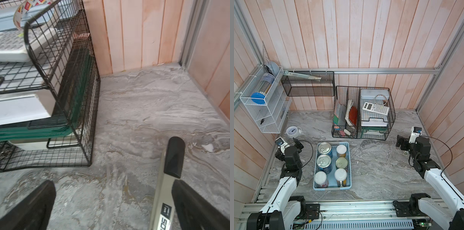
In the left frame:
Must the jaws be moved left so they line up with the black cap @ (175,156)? no
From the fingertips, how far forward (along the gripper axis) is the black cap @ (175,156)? 0.099 meters
